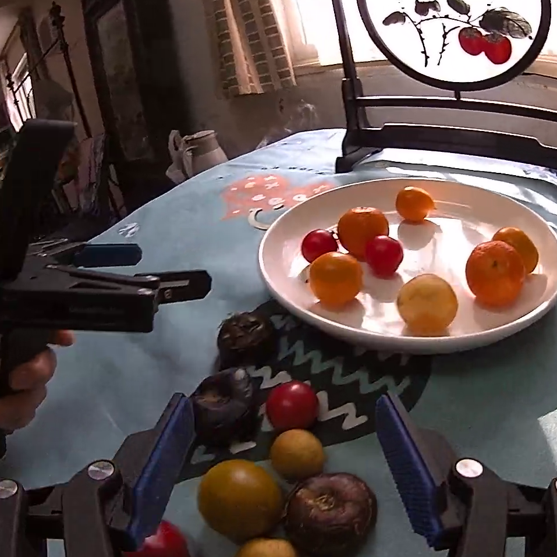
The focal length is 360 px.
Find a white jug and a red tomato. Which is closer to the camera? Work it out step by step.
White jug: pixel (202, 152), depth ≈ 105.6 cm
Red tomato: pixel (292, 405), depth ≈ 18.3 cm
Depths: 18.3 < 105.6
Closer to the camera: red tomato
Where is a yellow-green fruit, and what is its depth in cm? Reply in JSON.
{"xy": [240, 499], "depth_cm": 13.5}
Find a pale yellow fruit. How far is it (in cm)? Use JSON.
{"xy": [427, 304], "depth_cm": 20.1}
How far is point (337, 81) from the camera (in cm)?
107.0
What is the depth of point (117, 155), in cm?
174.7
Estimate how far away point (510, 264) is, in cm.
20.4
